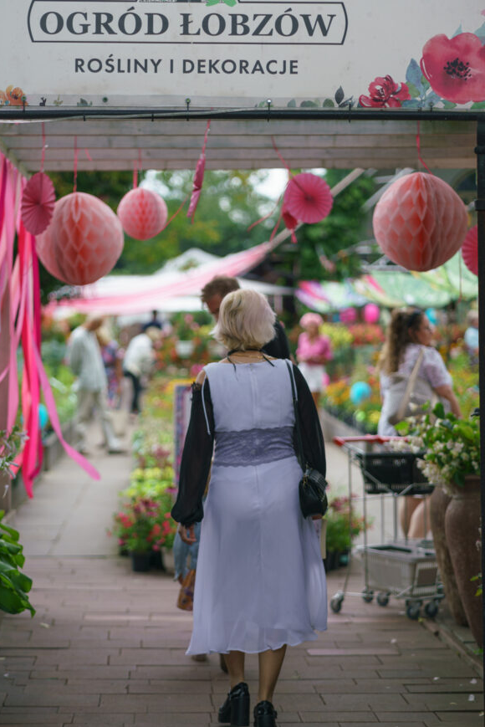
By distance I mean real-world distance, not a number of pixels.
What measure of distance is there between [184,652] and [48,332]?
18.7 m

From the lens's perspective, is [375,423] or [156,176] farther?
[156,176]

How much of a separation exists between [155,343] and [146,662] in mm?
13796

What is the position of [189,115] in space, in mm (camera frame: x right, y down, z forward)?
(-214, -998, 3965)

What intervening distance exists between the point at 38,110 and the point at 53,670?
2.79 m

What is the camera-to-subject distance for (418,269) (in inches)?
201

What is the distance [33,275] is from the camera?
616 cm

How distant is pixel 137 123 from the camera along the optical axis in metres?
5.05

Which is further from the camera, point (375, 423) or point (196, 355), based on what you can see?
point (196, 355)

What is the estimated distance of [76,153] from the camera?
5.46 metres

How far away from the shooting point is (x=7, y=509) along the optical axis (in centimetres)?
625

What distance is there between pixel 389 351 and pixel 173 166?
212 cm

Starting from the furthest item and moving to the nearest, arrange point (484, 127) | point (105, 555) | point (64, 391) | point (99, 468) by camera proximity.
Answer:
point (64, 391)
point (99, 468)
point (105, 555)
point (484, 127)

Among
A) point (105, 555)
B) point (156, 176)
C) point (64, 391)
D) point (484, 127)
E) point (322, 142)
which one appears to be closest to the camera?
point (484, 127)

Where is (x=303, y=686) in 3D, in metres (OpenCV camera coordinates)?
(0.30, 1.58, 4.84)

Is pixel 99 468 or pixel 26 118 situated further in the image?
pixel 99 468

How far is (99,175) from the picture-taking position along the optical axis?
12.5 metres

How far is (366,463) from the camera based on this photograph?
619cm

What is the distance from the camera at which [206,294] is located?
5308 millimetres

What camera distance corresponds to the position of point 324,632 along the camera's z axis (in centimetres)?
584

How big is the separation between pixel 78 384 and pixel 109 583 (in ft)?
23.4

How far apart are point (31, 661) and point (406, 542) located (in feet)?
8.79

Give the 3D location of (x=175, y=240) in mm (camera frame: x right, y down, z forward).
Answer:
(-2485, -4535, 36365)
